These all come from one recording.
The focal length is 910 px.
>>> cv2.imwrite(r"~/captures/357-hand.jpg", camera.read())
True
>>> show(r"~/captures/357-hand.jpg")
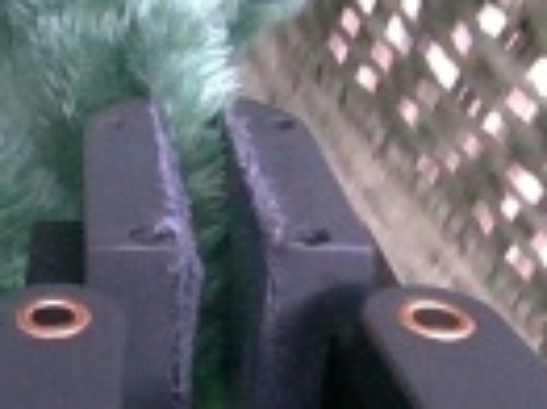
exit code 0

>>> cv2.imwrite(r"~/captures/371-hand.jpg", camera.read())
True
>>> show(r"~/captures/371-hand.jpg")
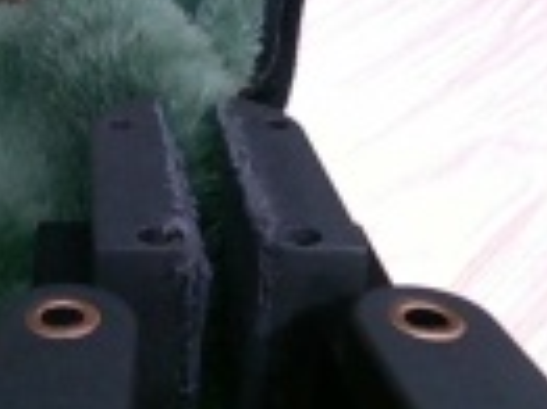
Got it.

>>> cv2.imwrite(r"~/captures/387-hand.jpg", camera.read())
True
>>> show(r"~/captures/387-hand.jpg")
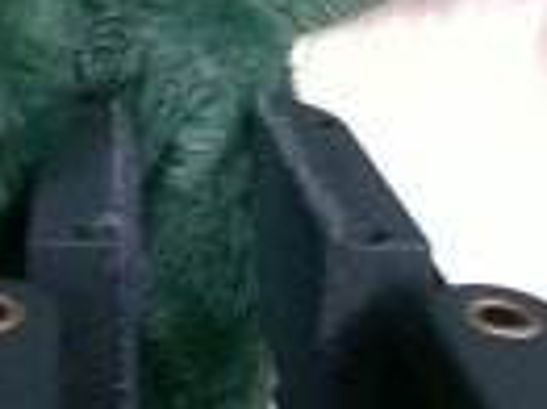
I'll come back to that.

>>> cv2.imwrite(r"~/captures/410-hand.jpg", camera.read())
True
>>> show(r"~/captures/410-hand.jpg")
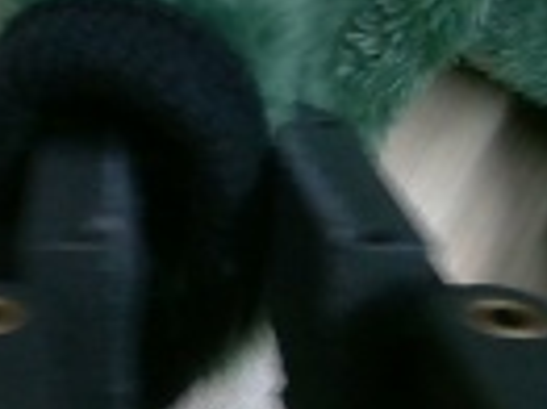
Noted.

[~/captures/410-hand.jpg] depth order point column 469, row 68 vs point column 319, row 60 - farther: point column 469, row 68
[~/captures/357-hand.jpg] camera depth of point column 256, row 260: 8cm
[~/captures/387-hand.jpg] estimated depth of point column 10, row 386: 6cm
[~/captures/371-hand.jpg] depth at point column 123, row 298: 8cm
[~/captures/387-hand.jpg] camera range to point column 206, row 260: 9cm
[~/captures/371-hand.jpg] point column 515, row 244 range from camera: 40cm
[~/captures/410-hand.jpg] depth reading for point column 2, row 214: 9cm
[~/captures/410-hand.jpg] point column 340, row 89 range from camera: 12cm
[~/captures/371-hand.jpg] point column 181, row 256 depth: 8cm
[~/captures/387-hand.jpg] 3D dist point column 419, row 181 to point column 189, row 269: 5cm
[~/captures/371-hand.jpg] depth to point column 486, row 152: 43cm
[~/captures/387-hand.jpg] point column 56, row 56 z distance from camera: 9cm
